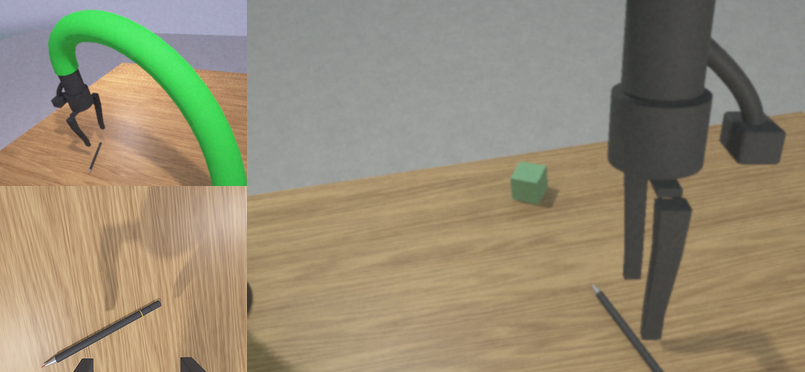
I'm wondering how far the pen at column 103, row 333 is from the surface at column 201, row 215. Answer in cm. Reply in plain English. The pen at column 103, row 333 lies at a distance from the surface at column 201, row 215 of about 18.0 cm.
Check if the surface at column 22, row 298 is closer to camera than the surface at column 201, row 215. (yes/no) Yes
How far away does the pen at column 103, row 333 sit from the point where this was shot in cm? Reply in plain English. The depth at the pen at column 103, row 333 is 17.3 cm.
